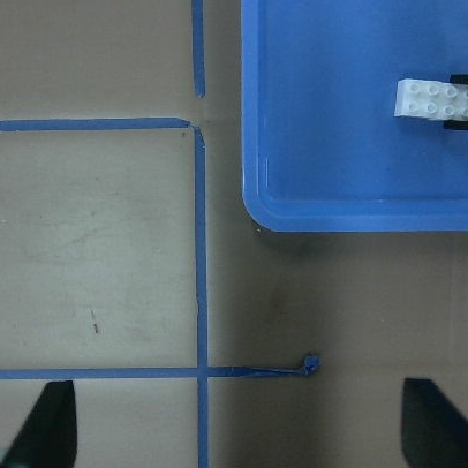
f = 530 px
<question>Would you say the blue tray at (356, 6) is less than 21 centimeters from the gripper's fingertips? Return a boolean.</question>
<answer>False</answer>
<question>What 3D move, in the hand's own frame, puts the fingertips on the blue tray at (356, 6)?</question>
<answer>Right by 12.6 centimeters, up by 18.9 centimeters and forward by 34.7 centimeters</answer>
